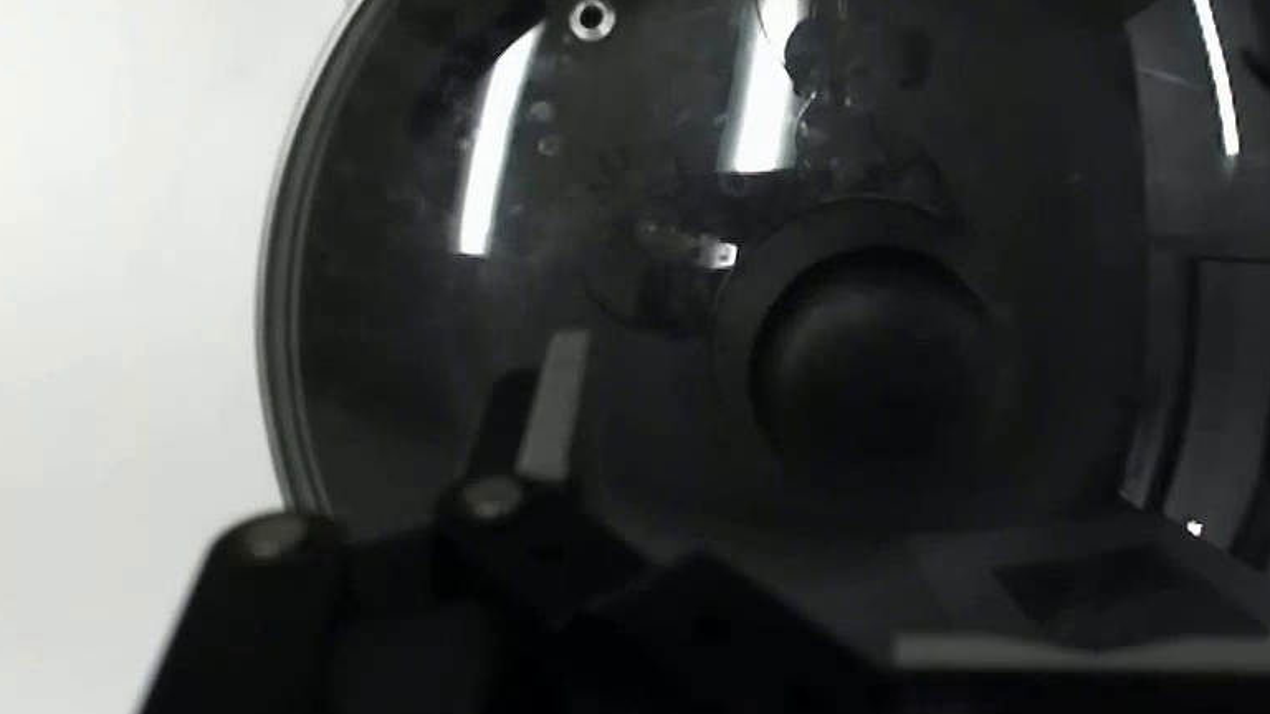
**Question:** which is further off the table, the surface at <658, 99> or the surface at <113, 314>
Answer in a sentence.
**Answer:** The surface at <658, 99> is higher.

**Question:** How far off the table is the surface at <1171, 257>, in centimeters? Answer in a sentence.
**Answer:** Its height is 10.9 centimeters.

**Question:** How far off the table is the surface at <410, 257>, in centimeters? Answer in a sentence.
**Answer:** Its height is 10.9 centimeters.

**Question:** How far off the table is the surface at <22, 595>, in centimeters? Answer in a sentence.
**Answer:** Its height is 0.0 centimeters.

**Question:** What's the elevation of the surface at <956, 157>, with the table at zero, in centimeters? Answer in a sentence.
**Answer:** Its height is 12.2 centimeters.

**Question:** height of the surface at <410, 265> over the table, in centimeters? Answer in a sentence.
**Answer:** Its height is 10.9 centimeters.

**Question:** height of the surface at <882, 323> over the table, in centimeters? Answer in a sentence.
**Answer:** Its height is 16.2 centimeters.

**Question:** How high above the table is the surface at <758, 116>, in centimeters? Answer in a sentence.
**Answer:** It's 12.4 centimeters up.

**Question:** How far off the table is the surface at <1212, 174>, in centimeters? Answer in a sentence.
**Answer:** It's 11.1 centimeters up.

